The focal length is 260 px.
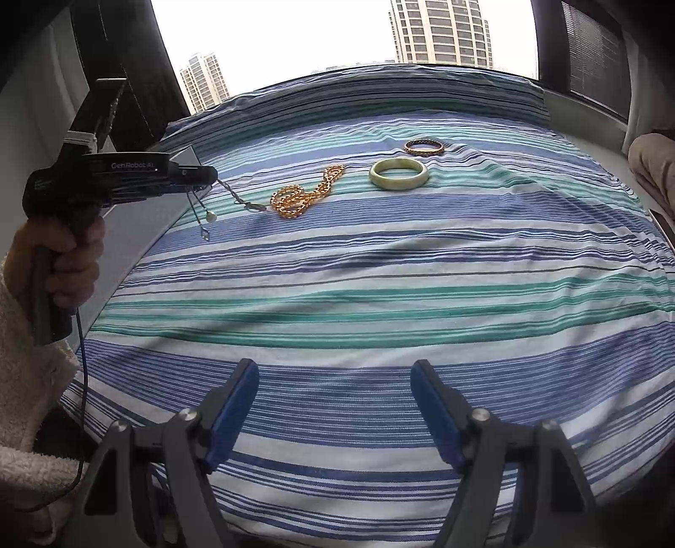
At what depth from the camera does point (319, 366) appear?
0.164 m

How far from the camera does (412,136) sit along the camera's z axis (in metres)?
0.394

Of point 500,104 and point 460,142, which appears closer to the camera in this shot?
point 460,142

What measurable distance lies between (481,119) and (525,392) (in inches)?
23.33

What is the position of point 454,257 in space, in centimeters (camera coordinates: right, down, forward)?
(9.8, -2.7, 20.0)

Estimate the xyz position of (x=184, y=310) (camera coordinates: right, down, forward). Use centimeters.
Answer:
(-14.9, 2.1, 22.4)

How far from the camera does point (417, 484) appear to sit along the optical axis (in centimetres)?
10.2

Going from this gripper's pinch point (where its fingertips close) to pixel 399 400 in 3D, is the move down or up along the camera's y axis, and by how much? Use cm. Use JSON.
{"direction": "down", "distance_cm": 2.8}

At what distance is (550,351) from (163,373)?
300 millimetres

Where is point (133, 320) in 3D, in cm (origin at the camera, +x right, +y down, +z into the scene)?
(-23.7, 3.6, 23.5)

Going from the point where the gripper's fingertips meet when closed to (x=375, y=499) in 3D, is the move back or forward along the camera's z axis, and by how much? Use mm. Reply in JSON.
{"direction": "back", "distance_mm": 28}

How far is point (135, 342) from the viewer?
21.0cm

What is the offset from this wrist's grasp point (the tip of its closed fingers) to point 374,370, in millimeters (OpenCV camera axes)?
(23, 14, 24)

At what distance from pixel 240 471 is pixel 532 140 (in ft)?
2.125

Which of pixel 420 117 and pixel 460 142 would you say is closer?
pixel 460 142

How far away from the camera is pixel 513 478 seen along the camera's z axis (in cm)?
8.7

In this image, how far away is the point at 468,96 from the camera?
451 millimetres

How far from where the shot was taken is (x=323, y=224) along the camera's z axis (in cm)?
26.3

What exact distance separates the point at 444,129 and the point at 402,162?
197mm

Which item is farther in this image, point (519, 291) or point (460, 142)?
point (460, 142)

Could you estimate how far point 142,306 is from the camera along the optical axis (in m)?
0.247

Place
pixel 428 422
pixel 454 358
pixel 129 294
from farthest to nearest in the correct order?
pixel 129 294 > pixel 454 358 > pixel 428 422

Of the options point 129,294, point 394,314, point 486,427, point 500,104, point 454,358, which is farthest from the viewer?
point 500,104

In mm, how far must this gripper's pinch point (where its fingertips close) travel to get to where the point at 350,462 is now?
59

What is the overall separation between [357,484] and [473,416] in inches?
3.18

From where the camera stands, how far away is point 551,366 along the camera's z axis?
4.75 inches

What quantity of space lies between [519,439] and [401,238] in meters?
0.194
